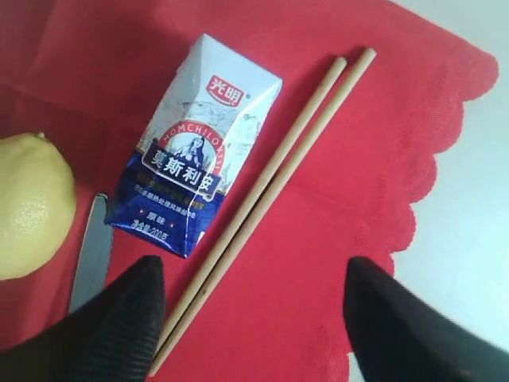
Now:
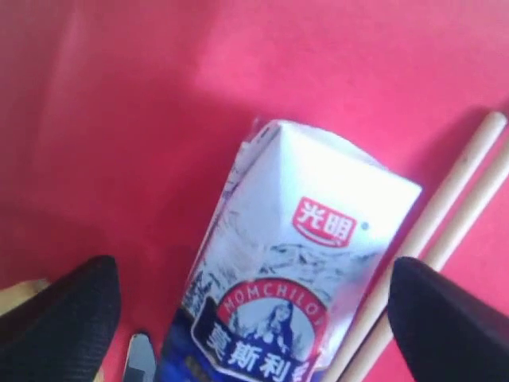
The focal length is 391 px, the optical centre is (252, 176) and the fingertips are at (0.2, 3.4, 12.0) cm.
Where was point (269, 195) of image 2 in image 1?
[194, 72]
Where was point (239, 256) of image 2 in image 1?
[174, 111]
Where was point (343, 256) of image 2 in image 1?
[234, 112]
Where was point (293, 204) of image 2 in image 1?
[207, 78]
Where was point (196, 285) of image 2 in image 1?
[146, 134]
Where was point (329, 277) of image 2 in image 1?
[226, 123]
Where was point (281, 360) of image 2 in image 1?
[195, 171]
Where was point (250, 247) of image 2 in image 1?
[181, 104]
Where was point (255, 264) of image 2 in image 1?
[183, 113]
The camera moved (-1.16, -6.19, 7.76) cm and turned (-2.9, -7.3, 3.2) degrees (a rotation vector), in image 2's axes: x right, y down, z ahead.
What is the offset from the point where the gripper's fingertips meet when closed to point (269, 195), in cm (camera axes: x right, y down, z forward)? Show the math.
In image 1: (194, 72)
Lens distortion: small
Corrected for the turn = (194, 72) rotated by (2.9, 7.3, -3.2) degrees = (237, 54)
Disparity in y = 54 - 195 = -141 px
Pixels from centre = 54 - 176 = -122 px
Depth = (focal length * move down - pixels from centre * move ahead) / disparity = (391 * (-6.19) - (-122) * 7.76) / (-141) = (-2420.29 - (-946.72)) / (-141) = -1473.57 / (-141) = 10.5 cm
Right of the camera = (x - centre x) * depth / focal length = (269 - 252) * 10.5 / 391 = 0.5 cm
Down from the camera = (y - centre y) * depth / focal length = (195 - 176) * 10.5 / 391 = 0.5 cm
Offset = (right, down, depth) - fingertips = (0.5, 0.5, 10.5) - (0.2, 3.4, 12.0) = (0.3, -2.9, -1.5) cm
If I closed now, would that point be between the fingertips? no
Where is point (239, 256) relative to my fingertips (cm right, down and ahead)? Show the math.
In image 1: (174, 111)
Lens distortion: small
Corrected for the turn = (174, 111) rotated by (2.9, 7.3, -3.2) degrees = (220, 95)
Disparity in y = 95 - 256 = -161 px
Pixels from centre = 95 - 176 = -81 px
Depth = (focal length * move down - pixels from centre * move ahead) / disparity = (391 * (-6.19) - (-81) * 7.76) / (-161) = (-2420.29 - (-628.56)) / (-161) = -1791.73 / (-161) = 11.1 cm
Right of the camera = (x - centre x) * depth / focal length = (239 - 252) * 11.1 / 391 = -0.4 cm
Down from the camera = (y - centre y) * depth / focal length = (256 - 176) * 11.1 / 391 = 2.3 cm
Offset = (right, down, depth) - fingertips = (-0.4, 2.3, 11.1) - (0.2, 3.4, 12.0) = (-0.6, -1.1, -0.9) cm
If I closed now, would that point be between the fingertips? maybe
